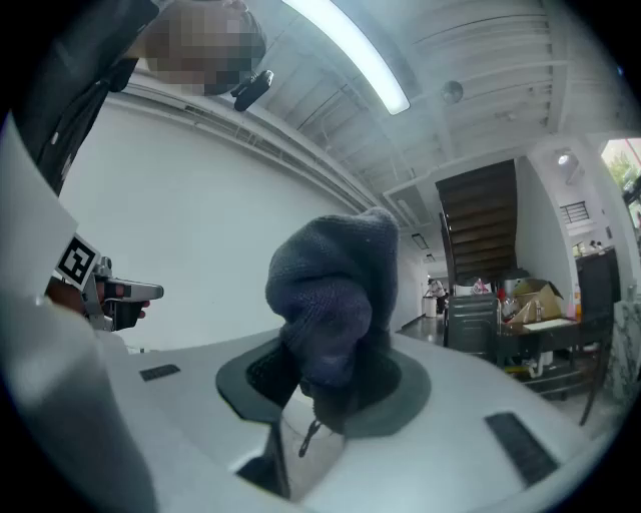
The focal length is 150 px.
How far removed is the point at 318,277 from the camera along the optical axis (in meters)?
0.075

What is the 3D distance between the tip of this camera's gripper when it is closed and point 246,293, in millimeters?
1254

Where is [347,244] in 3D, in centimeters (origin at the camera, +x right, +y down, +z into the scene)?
(1.1, -0.5, 7.8)

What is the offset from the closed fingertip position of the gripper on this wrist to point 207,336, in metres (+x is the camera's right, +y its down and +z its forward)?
(-0.859, 0.553, 0.754)

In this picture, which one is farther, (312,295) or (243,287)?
(243,287)

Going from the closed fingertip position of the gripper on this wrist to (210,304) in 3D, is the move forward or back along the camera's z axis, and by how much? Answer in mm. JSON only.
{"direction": "forward", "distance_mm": 826}

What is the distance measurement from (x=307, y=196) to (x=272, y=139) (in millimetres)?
793

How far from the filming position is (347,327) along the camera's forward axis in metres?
0.072

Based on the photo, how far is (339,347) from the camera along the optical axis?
0.237 feet

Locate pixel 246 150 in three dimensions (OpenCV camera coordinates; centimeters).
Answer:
(-83.7, -110.0, 131.4)

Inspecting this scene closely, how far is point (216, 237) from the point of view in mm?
1046

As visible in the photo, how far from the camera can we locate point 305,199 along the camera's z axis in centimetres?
180.0

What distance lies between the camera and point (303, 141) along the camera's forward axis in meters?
1.228

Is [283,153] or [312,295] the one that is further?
[283,153]

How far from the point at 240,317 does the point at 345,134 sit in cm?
209.5

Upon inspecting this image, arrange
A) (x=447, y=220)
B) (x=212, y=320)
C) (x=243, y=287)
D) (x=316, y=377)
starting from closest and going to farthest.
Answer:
1. (x=316, y=377)
2. (x=212, y=320)
3. (x=243, y=287)
4. (x=447, y=220)

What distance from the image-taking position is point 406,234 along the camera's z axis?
3.357 m

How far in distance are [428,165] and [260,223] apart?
224.7cm

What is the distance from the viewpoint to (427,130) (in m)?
1.198

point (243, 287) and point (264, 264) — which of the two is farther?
point (264, 264)

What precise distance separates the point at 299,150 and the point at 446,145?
1.600m

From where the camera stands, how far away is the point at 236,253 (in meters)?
1.146

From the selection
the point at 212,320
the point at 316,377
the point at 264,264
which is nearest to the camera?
the point at 316,377

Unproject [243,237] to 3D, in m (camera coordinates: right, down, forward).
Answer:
(-0.707, -0.139, 1.209)

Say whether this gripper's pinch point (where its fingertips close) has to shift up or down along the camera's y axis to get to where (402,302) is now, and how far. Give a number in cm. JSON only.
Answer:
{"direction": "down", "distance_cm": 117.8}

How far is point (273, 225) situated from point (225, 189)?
0.563 m

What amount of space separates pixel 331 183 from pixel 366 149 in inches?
25.13
